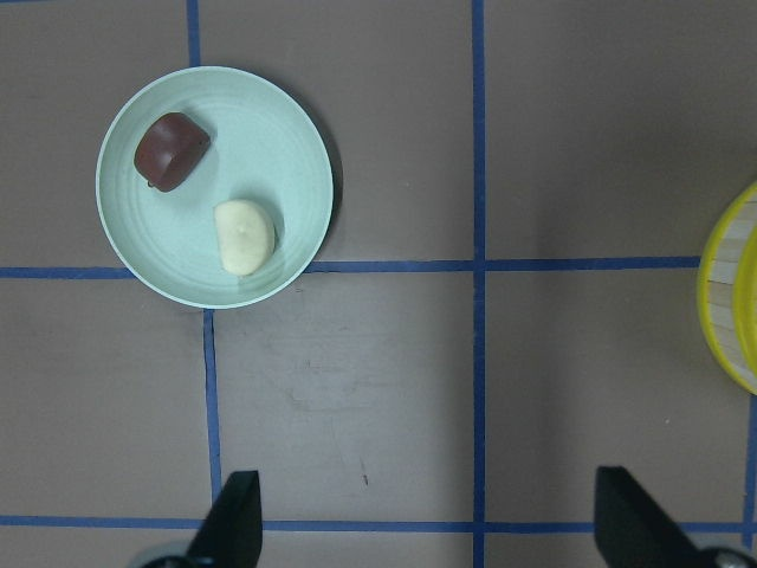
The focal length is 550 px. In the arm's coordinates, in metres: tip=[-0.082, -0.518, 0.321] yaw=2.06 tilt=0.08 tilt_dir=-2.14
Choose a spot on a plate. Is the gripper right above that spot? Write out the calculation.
Plate: at (266, 156)
Spot straight below the gripper: (412, 333)
Error right in the image ≈ -0.123 m
Error up in the image ≈ 0.156 m
Image right, in the arm's axes = (cos(yaw), sin(yaw)) = (cos(2.06), sin(2.06)) = (-0.470, 0.883)
Image up, in the arm's axes = (-sin(yaw), cos(yaw)) = (-0.883, -0.470)
Move = error right * image right + error up * image up = -0.123 * (-0.470, 0.883) + 0.156 * (-0.883, -0.470) = (-0.080, -0.182) m
Goal = tip + move = (-0.082, -0.518) + (-0.080, -0.182) = (-0.162, -0.700) m
Length of the move = sqrt((-0.080)^2 + (-0.182)^2) = 0.199 m
Lined up (within 0.02 m)? 0.199 >= 0.02, so no
